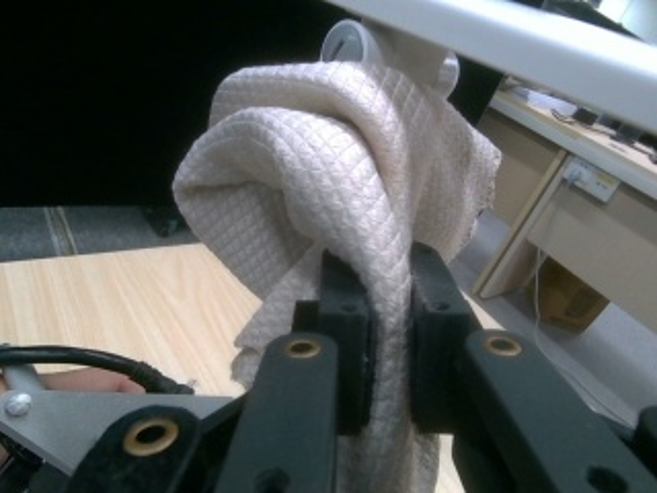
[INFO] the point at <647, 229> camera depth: 5 ft
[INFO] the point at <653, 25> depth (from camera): 12 ft
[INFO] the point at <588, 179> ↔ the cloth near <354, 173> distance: 5 ft
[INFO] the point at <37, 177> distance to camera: 4 ft
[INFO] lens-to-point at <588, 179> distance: 5 ft
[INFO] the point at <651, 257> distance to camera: 5 ft
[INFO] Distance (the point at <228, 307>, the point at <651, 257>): 5 ft
